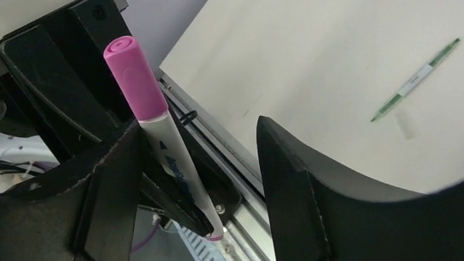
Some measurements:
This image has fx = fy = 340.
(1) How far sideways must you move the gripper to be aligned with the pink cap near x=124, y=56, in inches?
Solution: 1.0 inches left, more or less.
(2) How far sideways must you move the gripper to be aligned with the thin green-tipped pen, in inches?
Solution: 10.3 inches right, more or less.
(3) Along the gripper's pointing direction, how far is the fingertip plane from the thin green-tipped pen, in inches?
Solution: 7.1 inches along the approach axis.
